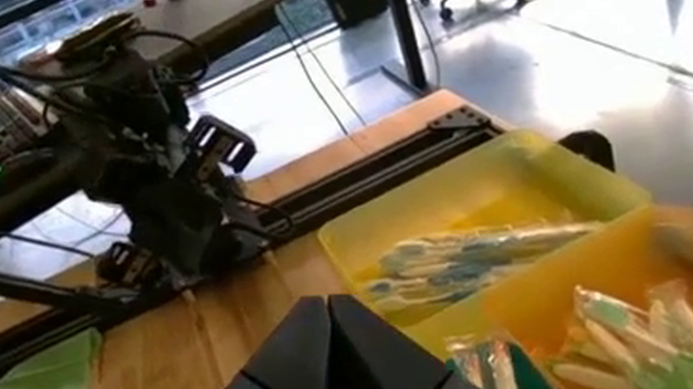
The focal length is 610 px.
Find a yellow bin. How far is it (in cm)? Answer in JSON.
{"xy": [518, 182], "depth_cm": 67.4}
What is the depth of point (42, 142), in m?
1.108
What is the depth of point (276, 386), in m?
0.070
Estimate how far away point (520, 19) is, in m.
3.135
